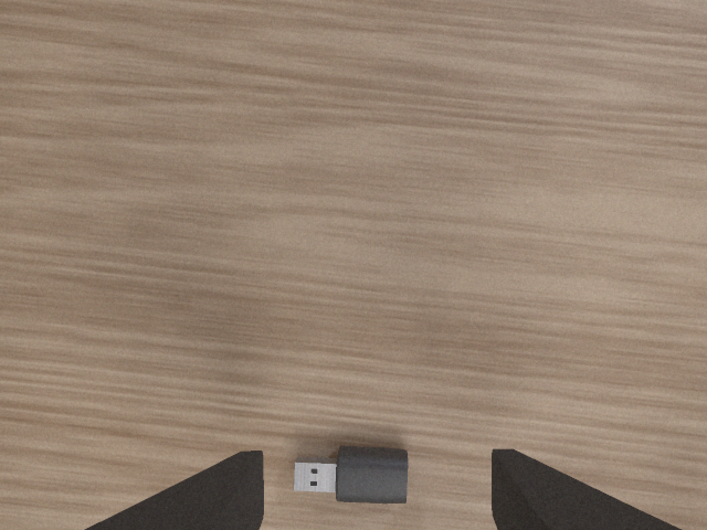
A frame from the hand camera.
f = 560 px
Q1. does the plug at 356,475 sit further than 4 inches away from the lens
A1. Yes.

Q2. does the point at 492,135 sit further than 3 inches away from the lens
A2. Yes.

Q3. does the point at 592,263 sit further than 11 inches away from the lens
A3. No.

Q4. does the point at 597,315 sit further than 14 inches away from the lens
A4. No.

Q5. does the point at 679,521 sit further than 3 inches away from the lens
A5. Yes.

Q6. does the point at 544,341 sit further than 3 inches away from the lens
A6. Yes.

